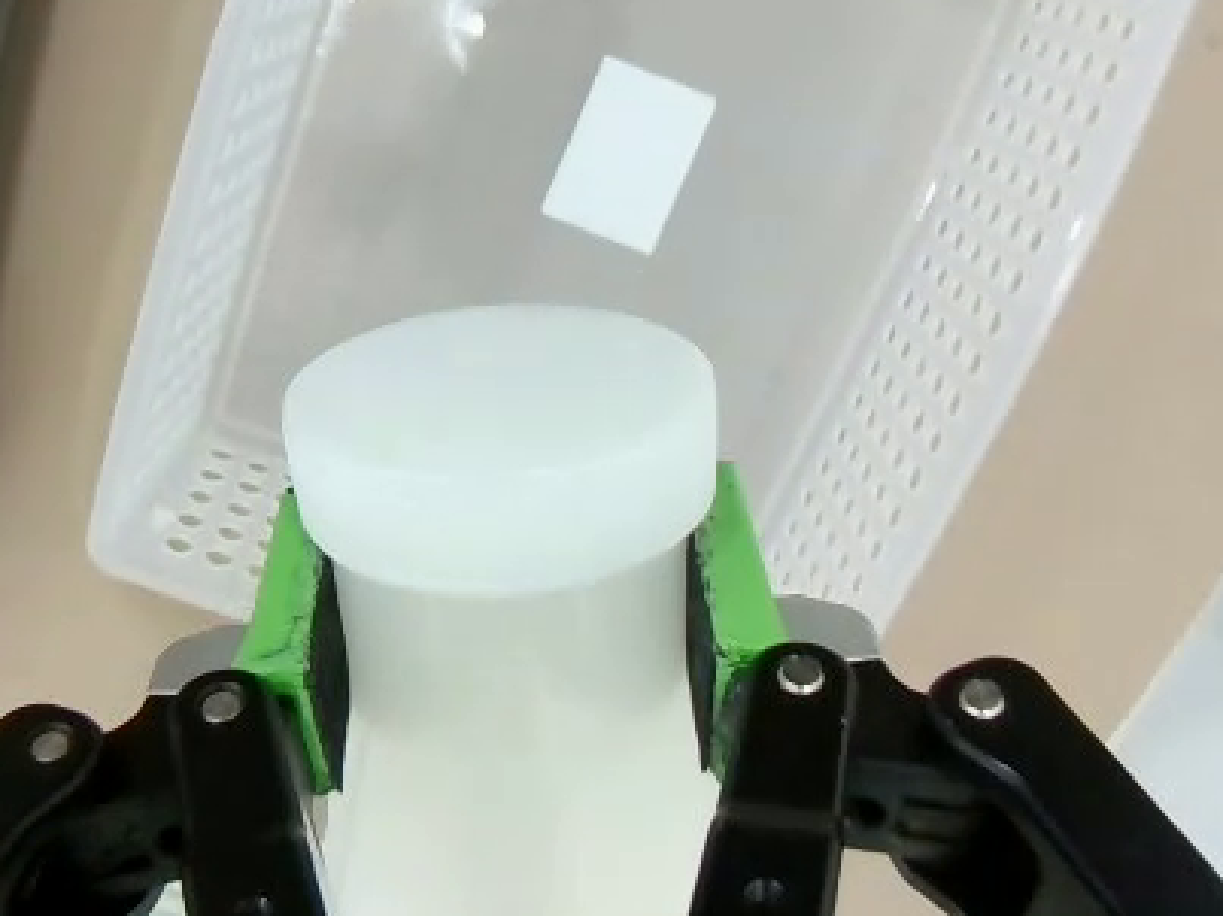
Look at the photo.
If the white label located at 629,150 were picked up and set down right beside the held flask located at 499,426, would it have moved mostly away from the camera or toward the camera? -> Toward the camera.
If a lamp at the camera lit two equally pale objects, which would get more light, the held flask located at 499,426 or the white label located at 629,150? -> The held flask.
